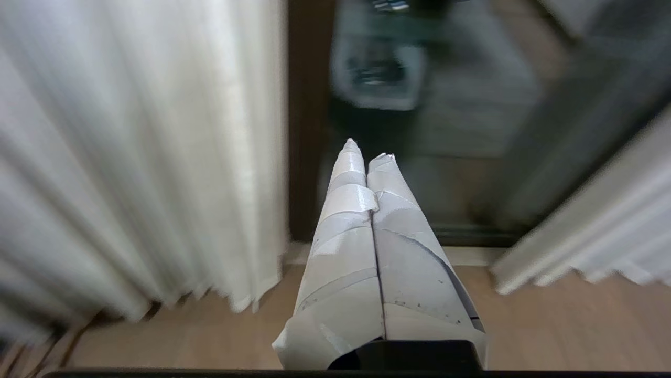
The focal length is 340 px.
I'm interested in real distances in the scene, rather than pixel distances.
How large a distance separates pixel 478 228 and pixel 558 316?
16.41 inches

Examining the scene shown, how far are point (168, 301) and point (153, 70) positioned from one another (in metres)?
0.910

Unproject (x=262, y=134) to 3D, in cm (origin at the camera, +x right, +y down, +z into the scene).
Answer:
(-13.8, -11.9, 65.5)

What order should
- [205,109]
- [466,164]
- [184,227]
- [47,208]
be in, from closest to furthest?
[205,109]
[47,208]
[184,227]
[466,164]

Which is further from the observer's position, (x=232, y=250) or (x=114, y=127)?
(x=232, y=250)

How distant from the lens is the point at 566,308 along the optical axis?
4.167 ft

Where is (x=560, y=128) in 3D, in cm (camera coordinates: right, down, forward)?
(63.1, -18.8, 94.2)

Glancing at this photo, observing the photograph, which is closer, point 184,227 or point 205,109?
point 205,109

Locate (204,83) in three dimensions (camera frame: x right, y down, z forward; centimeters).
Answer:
(-19.6, -17.0, 51.1)

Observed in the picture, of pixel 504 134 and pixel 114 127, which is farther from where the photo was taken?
pixel 504 134

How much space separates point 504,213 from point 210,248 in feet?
3.501

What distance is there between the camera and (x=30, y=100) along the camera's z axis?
0.497m

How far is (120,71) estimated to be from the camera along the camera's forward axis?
500 millimetres

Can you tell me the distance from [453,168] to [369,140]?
0.317m

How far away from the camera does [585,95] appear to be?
0.848 m

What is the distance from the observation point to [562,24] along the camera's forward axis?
2.308 ft

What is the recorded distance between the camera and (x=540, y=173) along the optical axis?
1.109 meters

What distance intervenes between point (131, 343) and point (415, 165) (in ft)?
3.623

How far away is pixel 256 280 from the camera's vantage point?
1031mm

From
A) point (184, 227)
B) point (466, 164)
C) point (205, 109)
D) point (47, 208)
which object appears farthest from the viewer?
point (466, 164)

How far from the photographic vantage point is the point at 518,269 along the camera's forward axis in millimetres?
1184

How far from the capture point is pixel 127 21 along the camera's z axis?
1.367 ft

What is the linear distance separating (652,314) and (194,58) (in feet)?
5.773
